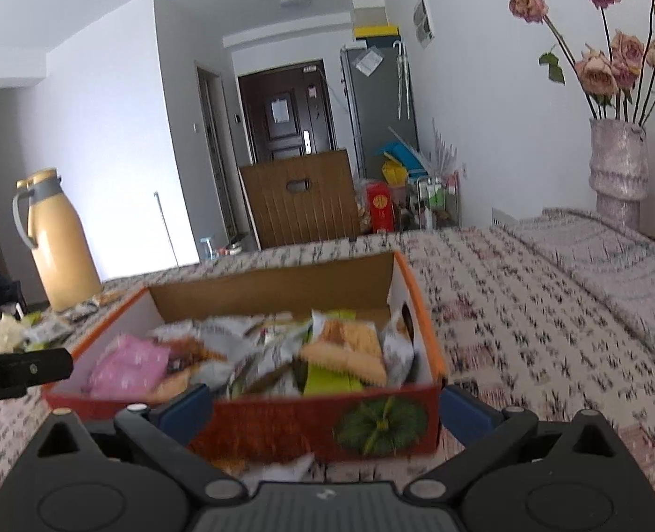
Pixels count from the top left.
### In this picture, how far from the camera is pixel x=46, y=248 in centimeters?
55.5 cm

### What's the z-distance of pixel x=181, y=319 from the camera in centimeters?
43.2 cm

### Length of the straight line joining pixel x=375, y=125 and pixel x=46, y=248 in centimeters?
277.3 cm

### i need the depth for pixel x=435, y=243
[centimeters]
60.8 cm

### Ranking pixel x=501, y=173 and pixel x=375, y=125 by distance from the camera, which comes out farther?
Pixel x=375, y=125

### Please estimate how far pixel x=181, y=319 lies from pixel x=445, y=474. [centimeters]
43.5 cm

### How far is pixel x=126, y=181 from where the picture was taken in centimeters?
258.8 cm

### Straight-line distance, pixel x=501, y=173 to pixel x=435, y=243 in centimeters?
95.7 cm

